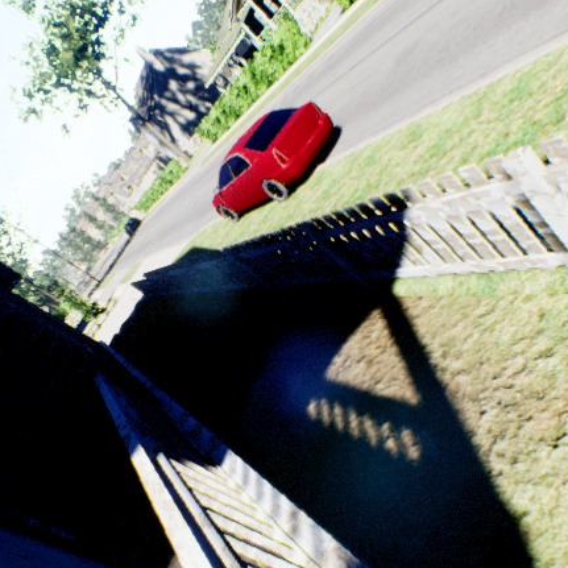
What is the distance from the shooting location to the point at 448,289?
4.44 metres

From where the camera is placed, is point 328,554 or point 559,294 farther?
point 559,294

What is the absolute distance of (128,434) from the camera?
2.82m

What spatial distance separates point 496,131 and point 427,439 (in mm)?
3876

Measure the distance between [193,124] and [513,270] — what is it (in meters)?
60.6

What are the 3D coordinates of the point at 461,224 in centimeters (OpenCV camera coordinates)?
(146, -47, 369)

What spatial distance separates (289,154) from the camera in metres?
9.58

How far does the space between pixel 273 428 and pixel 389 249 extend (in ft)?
8.57

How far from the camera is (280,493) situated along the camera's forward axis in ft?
9.20

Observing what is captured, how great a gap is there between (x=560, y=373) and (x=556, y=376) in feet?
0.10

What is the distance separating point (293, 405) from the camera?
5252mm

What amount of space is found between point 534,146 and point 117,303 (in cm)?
2520

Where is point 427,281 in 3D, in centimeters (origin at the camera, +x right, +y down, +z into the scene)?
(152, 0, 468)

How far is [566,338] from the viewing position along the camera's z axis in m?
3.25

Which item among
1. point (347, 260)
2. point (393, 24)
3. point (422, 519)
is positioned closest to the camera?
point (422, 519)

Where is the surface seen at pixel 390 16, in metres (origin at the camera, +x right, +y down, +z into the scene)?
(3.12, -7.92, 13.84)

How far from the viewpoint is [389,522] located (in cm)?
329

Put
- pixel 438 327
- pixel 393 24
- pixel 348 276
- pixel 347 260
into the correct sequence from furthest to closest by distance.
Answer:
1. pixel 393 24
2. pixel 348 276
3. pixel 347 260
4. pixel 438 327

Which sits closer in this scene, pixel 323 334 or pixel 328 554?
pixel 328 554

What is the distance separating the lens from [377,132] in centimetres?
885

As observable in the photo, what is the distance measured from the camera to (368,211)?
421 centimetres

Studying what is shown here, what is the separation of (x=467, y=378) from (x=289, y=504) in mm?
1897
